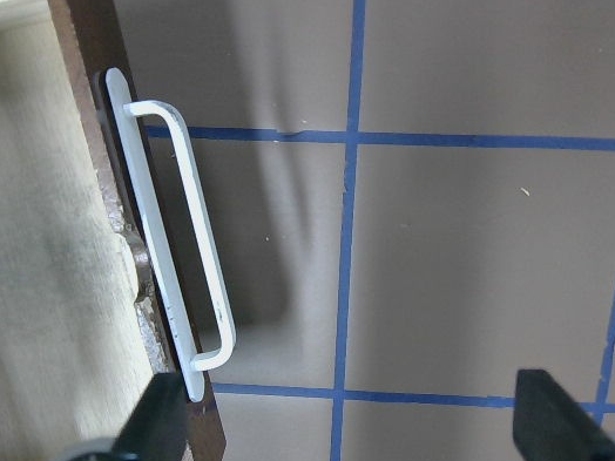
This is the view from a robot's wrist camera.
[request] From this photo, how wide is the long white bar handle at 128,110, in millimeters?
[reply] Around 37 millimeters across.
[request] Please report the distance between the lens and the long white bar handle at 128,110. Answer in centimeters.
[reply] About 30.6 centimeters.
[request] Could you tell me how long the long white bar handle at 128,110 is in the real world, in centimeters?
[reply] 16.4 centimeters end to end.
